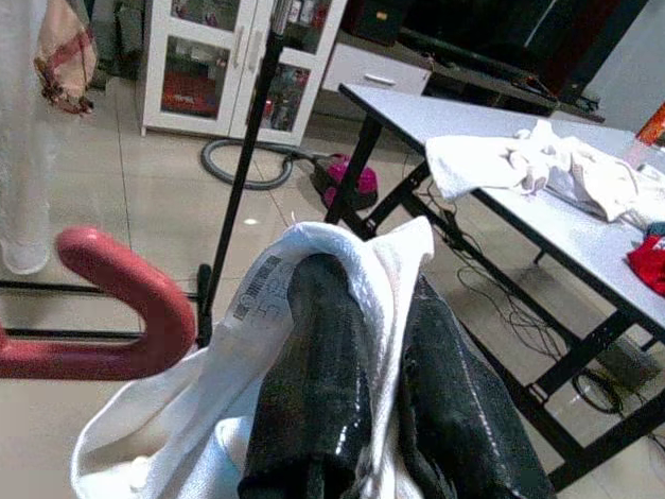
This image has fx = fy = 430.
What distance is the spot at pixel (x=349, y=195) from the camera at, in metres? About 0.915 metres.
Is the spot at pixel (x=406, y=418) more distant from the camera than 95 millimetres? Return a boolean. False
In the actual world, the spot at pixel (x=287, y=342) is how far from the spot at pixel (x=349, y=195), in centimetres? About 85.8 centimetres.
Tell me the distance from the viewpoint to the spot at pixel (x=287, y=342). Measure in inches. About 2.7 inches.
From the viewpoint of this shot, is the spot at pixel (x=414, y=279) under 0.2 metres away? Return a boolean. True
